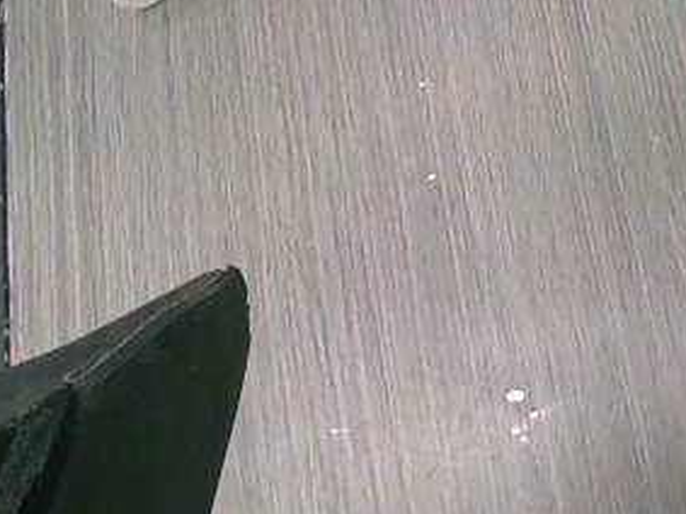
<question>The point at (340, 403) is how far from the camera? A rough figure will do.</question>
<answer>33 cm.</answer>
<question>The point at (78, 311) is how far from the camera? A rough figure will do.</question>
<answer>38 cm.</answer>
<question>The point at (122, 42) is how far from the camera? A rough figure will do.</question>
<answer>39 cm.</answer>
<question>The point at (662, 183) is how far from the camera? A rough figure will do.</question>
<answer>30 cm.</answer>
<question>The point at (287, 350) is how far from the camera? A rough figure will do.</question>
<answer>34 cm.</answer>
<question>The point at (316, 146) is how far from the camera? A rough figure will do.</question>
<answer>35 cm.</answer>
<question>What is the depth value of the point at (614, 377)? A rough figure will do.</question>
<answer>29 cm.</answer>
